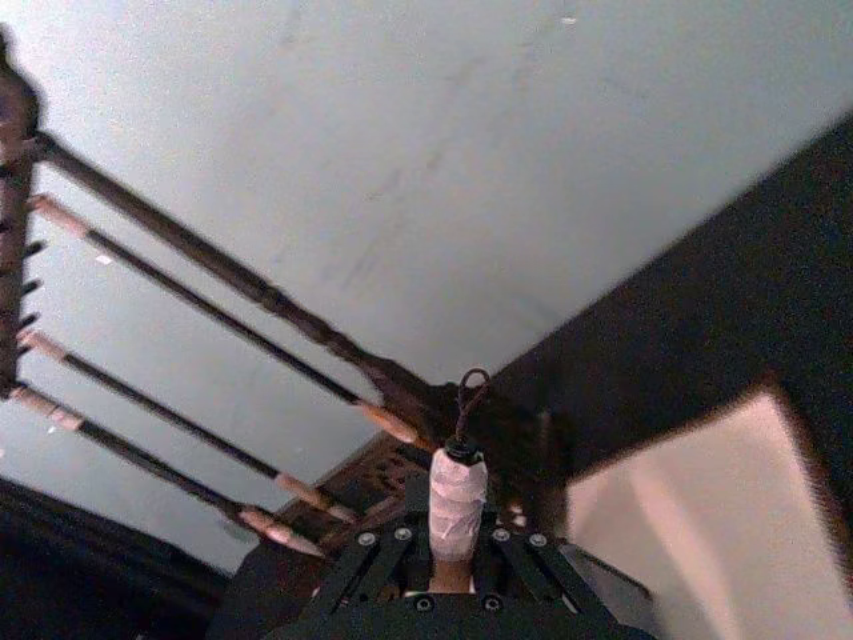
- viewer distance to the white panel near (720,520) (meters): 0.219
